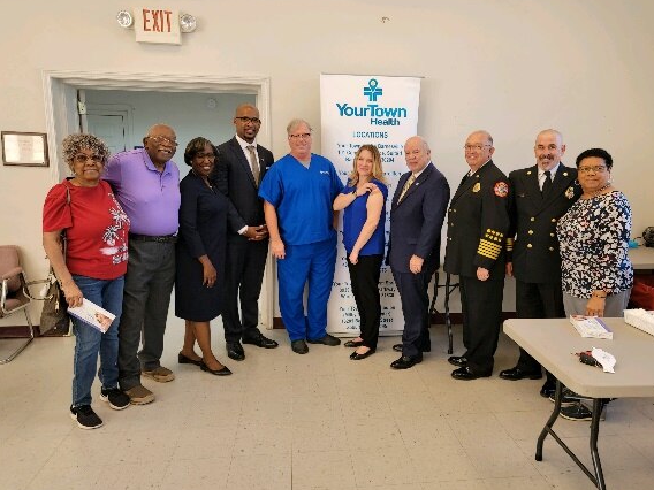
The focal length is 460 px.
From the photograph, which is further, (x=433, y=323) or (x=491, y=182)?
(x=433, y=323)

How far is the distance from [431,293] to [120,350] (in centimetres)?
242

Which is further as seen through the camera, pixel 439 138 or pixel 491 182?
pixel 439 138

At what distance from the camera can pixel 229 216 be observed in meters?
3.11

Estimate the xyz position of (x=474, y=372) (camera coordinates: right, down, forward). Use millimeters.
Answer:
(969, 831, 2999)

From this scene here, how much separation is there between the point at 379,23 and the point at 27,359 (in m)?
3.54

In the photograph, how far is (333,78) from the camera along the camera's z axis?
11.0 ft

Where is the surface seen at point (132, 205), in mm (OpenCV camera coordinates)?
(-1026, -211, 2464)

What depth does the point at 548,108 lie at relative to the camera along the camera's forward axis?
3.71 m

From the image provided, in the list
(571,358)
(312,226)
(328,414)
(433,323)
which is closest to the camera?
(571,358)

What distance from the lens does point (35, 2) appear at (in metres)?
3.26

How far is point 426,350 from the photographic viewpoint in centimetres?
344

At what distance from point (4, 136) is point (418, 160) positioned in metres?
2.98

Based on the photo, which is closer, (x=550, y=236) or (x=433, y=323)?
(x=550, y=236)

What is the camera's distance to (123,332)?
2626 mm

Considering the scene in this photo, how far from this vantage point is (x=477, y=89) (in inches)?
143

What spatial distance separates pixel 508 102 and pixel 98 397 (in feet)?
11.8

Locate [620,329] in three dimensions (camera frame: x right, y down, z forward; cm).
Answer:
(126, 36, 195)

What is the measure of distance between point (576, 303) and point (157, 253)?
231cm

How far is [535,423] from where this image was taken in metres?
2.48

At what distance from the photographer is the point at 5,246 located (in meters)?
3.52

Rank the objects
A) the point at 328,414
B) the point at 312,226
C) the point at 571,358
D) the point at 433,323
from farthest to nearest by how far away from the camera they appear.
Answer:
the point at 433,323
the point at 312,226
the point at 328,414
the point at 571,358

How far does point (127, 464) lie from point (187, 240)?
1.18 m
